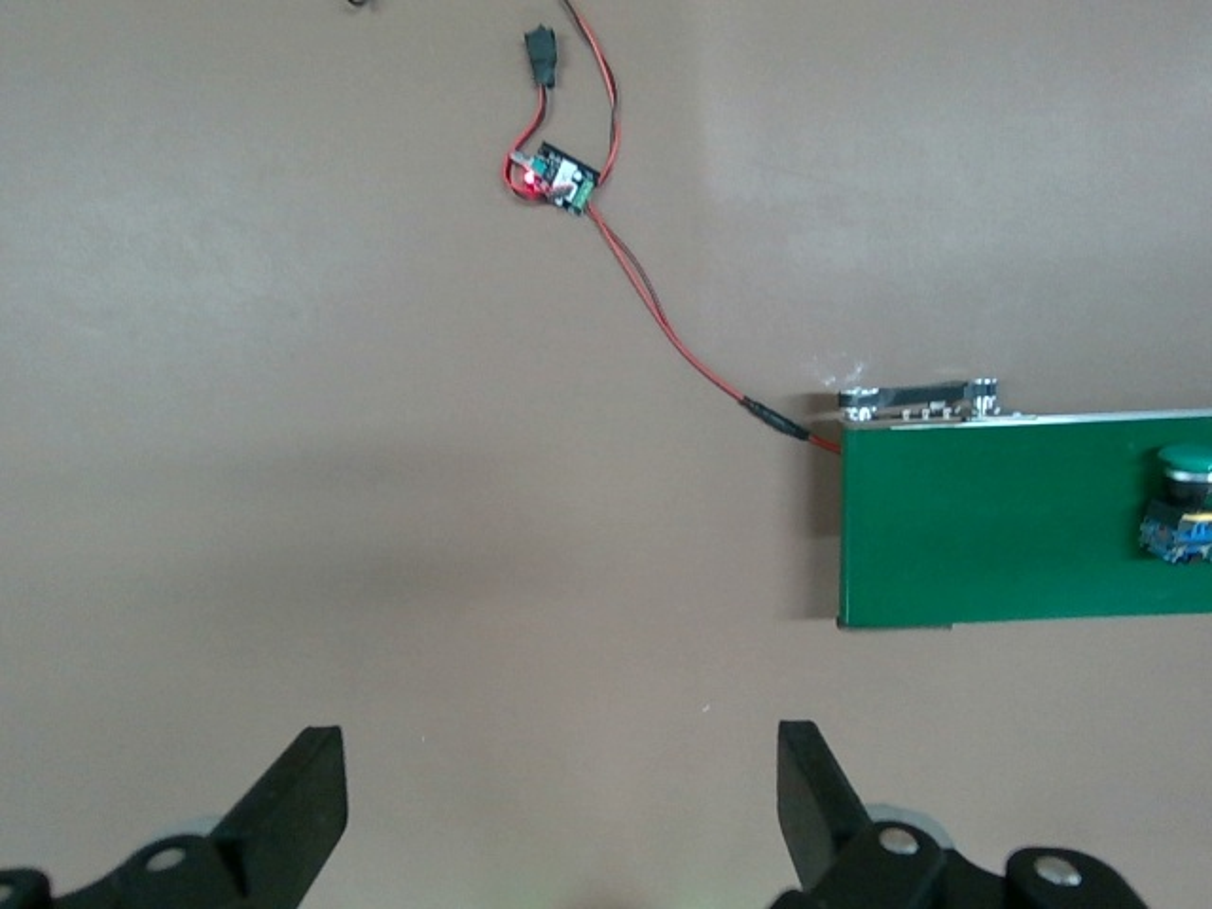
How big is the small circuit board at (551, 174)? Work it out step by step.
Physical size ≈ 6.3 cm
Endpoints: (515, 156), (592, 194)
Size in the image = √((592 - 515)² + (194 - 156)²) = 86 px
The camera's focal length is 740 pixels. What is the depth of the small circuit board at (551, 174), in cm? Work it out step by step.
Depth = focal length · physical size / size in the image = 740 · 6.3 / 86 = 54.2 cm
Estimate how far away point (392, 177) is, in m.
0.550
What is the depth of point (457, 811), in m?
0.659
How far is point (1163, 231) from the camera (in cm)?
54.5
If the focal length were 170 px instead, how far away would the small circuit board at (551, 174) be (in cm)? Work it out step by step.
Depth = focal length · physical size / size in the image = 170 · 6.3 / 86 = 12.5 cm
